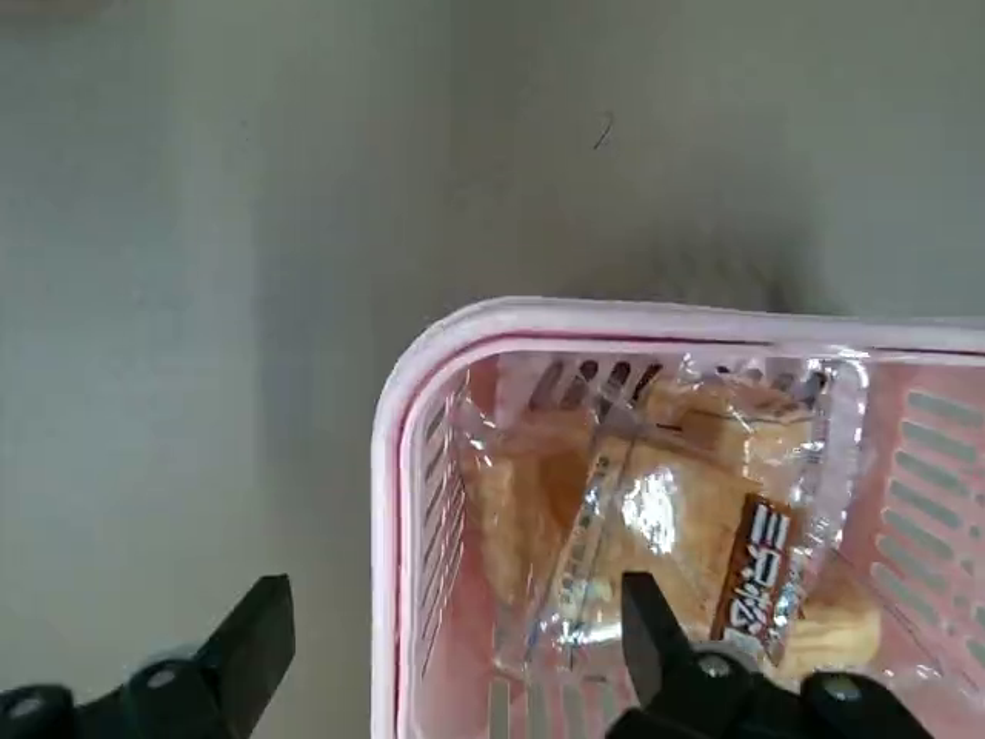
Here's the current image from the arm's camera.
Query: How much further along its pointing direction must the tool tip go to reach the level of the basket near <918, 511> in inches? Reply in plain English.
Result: 5.3 inches more.
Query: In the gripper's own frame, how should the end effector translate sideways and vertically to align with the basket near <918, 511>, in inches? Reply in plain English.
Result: The gripper should go 8.6 inches right and 1.2 inches down.
